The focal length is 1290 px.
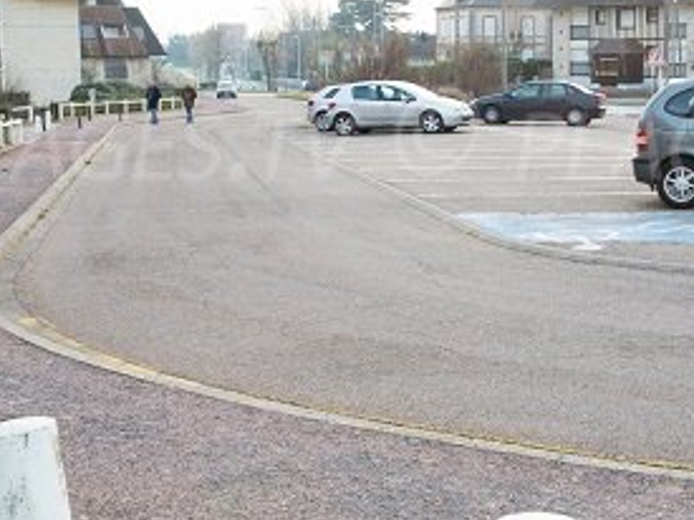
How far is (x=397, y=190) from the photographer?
63.8 ft

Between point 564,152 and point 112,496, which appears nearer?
point 112,496

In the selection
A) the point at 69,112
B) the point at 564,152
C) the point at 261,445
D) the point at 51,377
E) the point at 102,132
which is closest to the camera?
the point at 261,445

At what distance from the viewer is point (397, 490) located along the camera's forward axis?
5.67 metres

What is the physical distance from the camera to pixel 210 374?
8.19 metres

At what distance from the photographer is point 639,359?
810 centimetres

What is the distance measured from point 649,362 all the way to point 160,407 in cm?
303

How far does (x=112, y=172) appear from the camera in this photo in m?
25.7

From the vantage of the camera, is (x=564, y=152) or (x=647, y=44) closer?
(x=564, y=152)

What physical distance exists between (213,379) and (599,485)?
3108 millimetres

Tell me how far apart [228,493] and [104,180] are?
18676mm

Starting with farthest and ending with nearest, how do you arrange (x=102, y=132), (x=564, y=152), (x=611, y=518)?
(x=102, y=132), (x=564, y=152), (x=611, y=518)

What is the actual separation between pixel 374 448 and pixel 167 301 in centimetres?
488

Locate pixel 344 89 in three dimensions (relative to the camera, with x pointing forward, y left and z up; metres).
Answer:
(37.54, 0.06, 4.96)

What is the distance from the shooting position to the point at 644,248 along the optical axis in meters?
12.5

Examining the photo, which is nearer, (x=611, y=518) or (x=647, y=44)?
(x=611, y=518)

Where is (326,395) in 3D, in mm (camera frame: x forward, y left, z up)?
(7547, 108, -777)

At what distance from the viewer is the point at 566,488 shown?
561 cm

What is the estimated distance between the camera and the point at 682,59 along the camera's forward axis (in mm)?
73887

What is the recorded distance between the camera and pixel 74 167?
26.5m

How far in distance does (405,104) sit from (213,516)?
104ft

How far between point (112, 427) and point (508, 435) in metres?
2.02

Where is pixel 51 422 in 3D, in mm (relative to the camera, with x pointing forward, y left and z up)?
(4911, 1066, -590)
